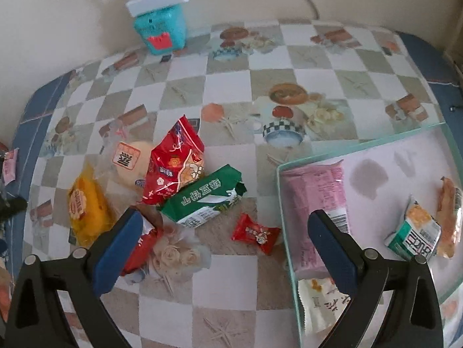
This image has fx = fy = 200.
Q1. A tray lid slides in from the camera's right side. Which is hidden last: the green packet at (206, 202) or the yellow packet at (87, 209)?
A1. The yellow packet.

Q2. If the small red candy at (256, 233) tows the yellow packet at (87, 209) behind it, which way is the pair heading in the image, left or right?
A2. Right.

